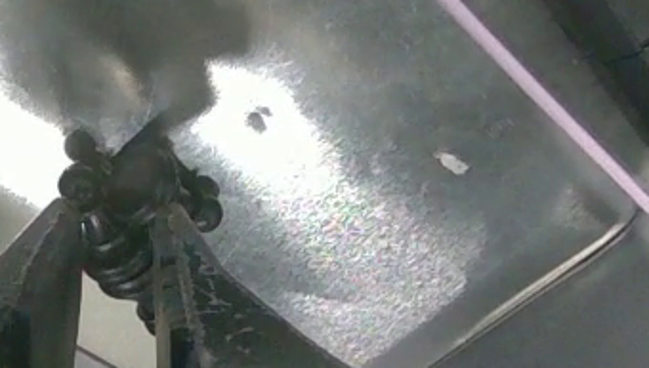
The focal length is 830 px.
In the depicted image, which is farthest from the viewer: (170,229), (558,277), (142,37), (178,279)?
(558,277)

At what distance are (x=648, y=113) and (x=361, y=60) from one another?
5.6cm

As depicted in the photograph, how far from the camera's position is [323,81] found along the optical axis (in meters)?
0.163

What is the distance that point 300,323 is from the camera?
20.2 centimetres

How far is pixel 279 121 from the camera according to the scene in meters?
0.166

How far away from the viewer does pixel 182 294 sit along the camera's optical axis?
0.316 feet

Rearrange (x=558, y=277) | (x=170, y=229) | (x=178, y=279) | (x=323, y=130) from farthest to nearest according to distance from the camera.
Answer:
(x=558, y=277) → (x=323, y=130) → (x=170, y=229) → (x=178, y=279)

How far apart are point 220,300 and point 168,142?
0.236ft

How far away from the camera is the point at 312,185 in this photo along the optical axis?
0.178m

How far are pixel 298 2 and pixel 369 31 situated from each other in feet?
0.051

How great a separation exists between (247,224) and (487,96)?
0.056m

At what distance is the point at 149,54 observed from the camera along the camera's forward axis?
0.491 ft

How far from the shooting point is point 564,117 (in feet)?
0.390

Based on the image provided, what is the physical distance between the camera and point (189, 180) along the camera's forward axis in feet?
0.543

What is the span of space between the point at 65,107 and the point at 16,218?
0.029 meters

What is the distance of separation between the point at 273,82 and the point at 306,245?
0.044m

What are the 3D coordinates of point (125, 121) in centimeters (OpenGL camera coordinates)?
(-3.9, 1.2, -15.7)

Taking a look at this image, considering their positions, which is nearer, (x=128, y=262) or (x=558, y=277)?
(x=128, y=262)

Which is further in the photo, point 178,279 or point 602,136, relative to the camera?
point 602,136

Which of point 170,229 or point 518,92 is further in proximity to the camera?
point 518,92

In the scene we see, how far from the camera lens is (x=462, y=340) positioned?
219 millimetres

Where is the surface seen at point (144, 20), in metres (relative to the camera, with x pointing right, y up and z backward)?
(-0.032, 0.030, -0.145)

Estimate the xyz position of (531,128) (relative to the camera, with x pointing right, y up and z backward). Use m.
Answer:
(0.042, 0.012, -0.182)
